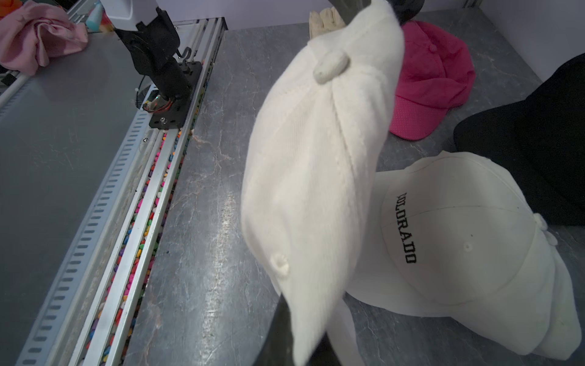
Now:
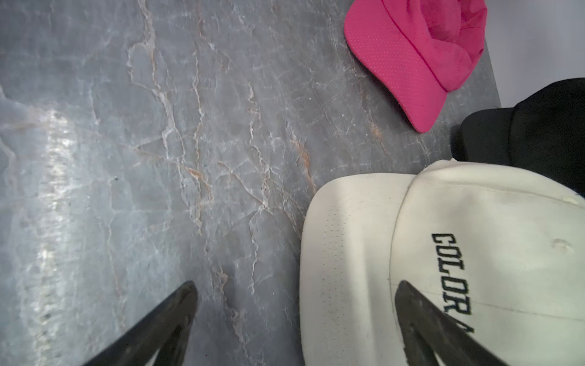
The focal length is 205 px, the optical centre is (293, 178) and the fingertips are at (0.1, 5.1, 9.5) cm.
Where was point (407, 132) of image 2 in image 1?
[400, 141]
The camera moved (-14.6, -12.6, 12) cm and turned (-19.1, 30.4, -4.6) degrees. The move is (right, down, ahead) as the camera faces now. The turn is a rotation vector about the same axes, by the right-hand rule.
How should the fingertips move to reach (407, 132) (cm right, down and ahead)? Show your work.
In image 1: (400, 141)
Lens distortion: small
With the camera's turn undone = (400, 141) rotated by (19.1, -30.4, 4.6) degrees = (292, 76)
Disparity in x = 292 - 407 = -115 px
Pixels from centre = 292 - 293 = -1 px
Depth = (focal length · move right - pixels from centre · move ahead) / disparity = (205 · (-14.6) - (-1) · 12) / (-115) = (-2993 - (-12)) / (-115) = -2981 / (-115) = 25.9 cm
Right of the camera ≈ 14.4 cm
Down from the camera ≈ -5.4 cm
From the fingertips = (right, down, depth) - fingertips = (14.4, -5.4, 25.9) - (0.1, 5.1, 9.5) = (14.3, -10.5, 16.4) cm
If I closed now, would that point be between the fingertips? no
